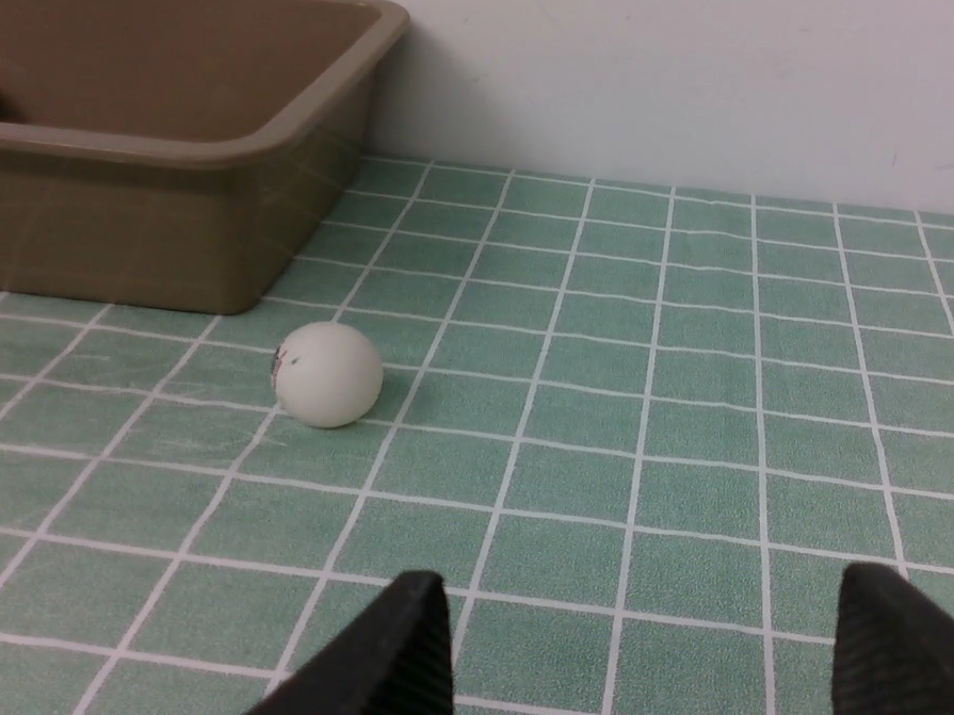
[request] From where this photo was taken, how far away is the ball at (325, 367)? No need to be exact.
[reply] Roughly 14 in from the viewpoint.
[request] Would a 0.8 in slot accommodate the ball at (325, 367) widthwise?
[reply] no
